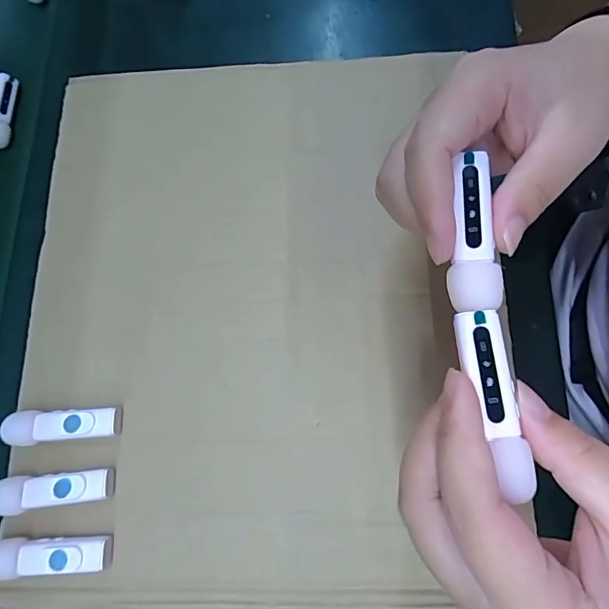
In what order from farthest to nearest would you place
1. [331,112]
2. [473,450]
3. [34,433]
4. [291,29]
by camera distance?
[291,29], [331,112], [34,433], [473,450]

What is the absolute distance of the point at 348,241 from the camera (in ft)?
0.925

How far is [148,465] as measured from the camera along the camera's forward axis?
26.8cm

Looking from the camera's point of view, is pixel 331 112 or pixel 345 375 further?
pixel 331 112

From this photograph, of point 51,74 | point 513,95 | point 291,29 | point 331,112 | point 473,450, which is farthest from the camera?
point 51,74

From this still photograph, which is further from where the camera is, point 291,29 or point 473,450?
point 291,29

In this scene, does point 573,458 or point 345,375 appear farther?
point 345,375

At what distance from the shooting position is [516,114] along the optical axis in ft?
0.564

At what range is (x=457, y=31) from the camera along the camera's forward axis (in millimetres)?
366

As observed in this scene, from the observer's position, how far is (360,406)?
0.266 meters

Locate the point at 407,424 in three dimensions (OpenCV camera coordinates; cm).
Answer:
(6.0, 6.9, 26.1)

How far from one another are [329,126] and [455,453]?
0.772 ft

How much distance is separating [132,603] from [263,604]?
0.235 ft

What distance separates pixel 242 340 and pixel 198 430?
0.058m

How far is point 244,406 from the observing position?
27.1 cm

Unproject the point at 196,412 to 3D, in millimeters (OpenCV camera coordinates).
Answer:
(-64, 64, 273)

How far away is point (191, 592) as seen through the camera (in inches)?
9.94

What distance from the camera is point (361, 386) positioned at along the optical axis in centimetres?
26.8

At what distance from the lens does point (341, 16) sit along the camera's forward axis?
1.229ft

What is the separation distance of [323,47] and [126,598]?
410 mm

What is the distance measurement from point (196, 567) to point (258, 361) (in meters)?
0.115

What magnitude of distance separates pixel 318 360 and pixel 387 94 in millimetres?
187

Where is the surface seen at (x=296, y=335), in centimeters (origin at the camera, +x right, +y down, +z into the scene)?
(-0.5, 1.9, 27.6)
